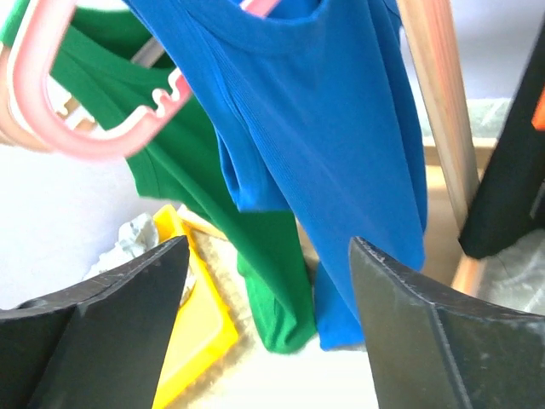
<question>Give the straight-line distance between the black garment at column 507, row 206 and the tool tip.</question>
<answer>Estimated at 10.9 in.</answer>
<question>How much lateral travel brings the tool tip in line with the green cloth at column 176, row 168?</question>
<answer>I'd say 4.2 in to the left.</answer>
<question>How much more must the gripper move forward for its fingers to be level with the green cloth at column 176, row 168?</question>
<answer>6.9 in in the pointing direction.</answer>
